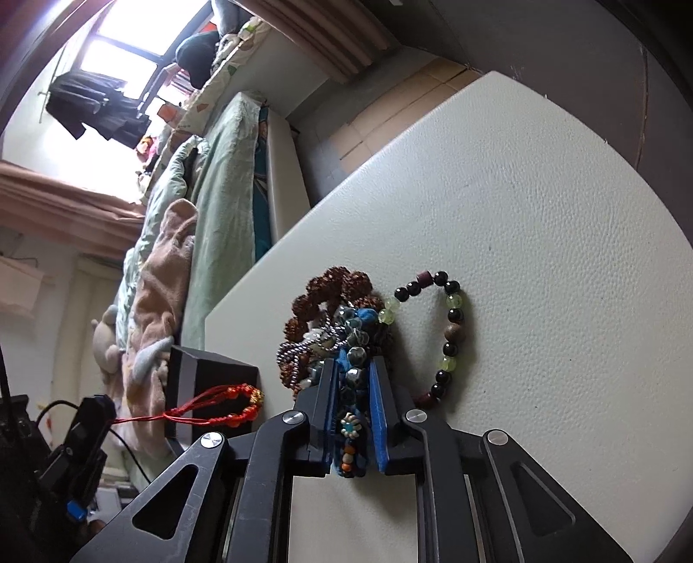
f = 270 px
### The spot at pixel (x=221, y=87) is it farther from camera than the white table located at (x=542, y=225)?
yes

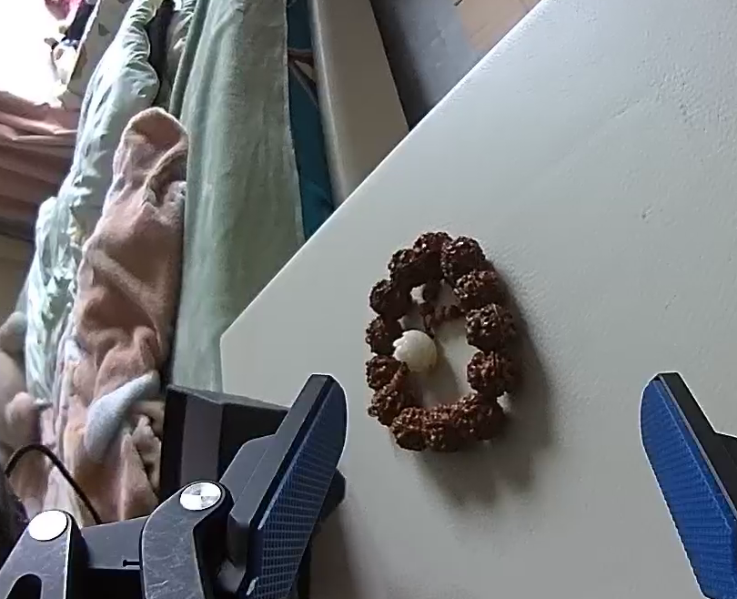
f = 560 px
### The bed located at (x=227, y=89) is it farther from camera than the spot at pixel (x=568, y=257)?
yes

